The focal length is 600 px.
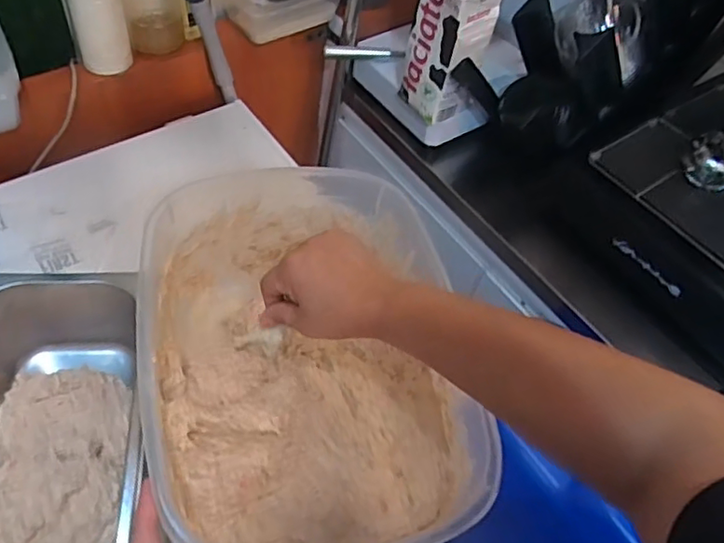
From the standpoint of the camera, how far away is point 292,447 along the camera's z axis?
48.4 centimetres

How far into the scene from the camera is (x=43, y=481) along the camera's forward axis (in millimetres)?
463

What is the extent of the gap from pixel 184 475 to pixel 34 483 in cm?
12.6

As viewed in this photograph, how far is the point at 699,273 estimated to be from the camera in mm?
687

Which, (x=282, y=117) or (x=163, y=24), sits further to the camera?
(x=282, y=117)

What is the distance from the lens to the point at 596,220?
0.75 m

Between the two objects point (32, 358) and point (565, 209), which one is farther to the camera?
point (565, 209)

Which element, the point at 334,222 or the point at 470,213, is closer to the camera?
the point at 334,222

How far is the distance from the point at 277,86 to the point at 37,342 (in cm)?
56.7

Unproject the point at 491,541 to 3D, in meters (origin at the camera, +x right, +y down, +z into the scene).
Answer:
(0.177, 0.372, 0.851)

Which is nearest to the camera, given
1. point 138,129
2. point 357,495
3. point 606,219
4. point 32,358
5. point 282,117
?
point 357,495

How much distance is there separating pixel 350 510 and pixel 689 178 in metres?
0.60

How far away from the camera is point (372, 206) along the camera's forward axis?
1.996 ft

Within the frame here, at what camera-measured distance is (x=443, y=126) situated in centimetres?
83.3

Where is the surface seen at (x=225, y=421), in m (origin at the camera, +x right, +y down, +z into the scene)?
(-0.105, 0.115, 0.454)

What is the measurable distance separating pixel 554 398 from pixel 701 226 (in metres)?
0.58

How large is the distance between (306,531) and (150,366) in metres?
0.17

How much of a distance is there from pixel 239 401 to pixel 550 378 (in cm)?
25.0

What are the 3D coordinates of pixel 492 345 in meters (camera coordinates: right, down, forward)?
(0.080, 0.045, 0.379)

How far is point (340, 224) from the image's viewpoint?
62.7 centimetres

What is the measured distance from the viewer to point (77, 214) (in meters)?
0.69

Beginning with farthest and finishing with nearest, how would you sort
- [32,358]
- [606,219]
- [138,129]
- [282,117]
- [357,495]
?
[282,117] > [138,129] > [606,219] > [32,358] > [357,495]

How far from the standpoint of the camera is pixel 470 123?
0.88 m
